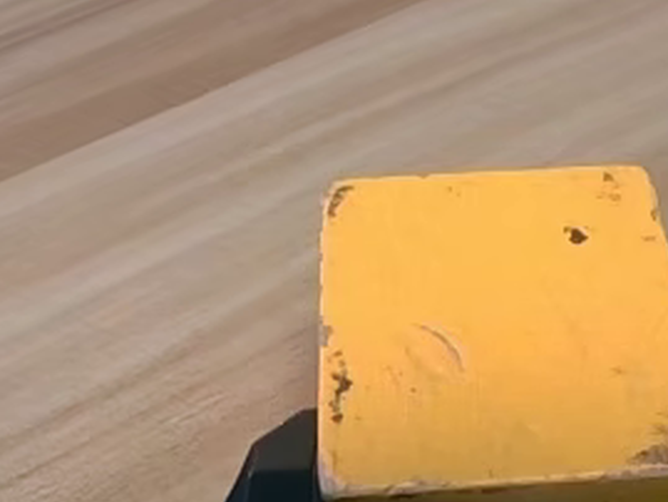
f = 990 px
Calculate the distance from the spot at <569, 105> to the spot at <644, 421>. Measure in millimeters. Close to 96 mm.
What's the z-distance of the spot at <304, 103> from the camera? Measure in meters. 0.184 m, roughly.
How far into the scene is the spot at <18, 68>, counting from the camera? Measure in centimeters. Looks like 19.5 cm.
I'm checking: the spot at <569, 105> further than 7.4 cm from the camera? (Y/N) Y.
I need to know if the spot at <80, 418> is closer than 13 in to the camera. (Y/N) Y.
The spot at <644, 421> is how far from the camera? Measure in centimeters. It's about 9.4 cm away.
